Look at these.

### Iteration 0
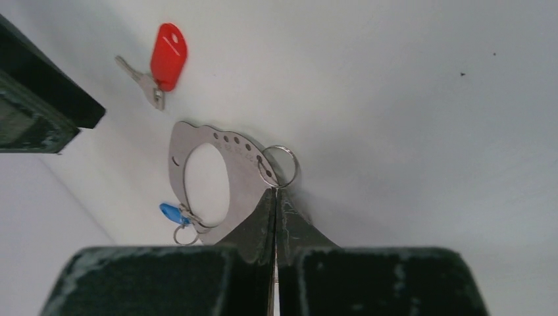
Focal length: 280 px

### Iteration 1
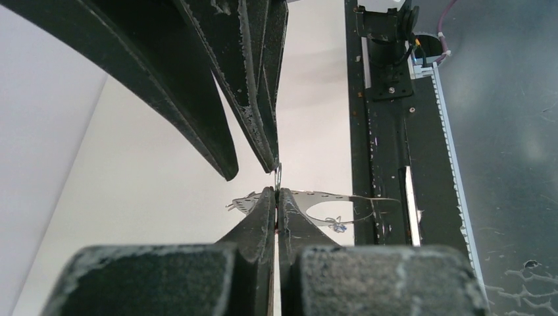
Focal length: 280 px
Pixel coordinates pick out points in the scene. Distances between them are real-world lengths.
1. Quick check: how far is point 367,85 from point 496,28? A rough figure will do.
25 cm
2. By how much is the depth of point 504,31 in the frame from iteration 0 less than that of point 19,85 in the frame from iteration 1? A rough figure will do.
56 cm
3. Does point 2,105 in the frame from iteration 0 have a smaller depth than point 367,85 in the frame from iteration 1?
Yep
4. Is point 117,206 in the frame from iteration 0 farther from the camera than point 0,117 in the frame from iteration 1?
Nope
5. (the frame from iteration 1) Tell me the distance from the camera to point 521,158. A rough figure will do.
41 cm
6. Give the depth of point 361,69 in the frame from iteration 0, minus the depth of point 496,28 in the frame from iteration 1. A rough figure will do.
-41 cm
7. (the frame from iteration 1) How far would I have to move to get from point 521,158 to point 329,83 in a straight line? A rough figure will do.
34 cm
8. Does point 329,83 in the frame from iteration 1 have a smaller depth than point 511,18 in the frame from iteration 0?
Nope
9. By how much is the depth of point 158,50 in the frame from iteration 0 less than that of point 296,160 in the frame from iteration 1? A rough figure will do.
37 cm
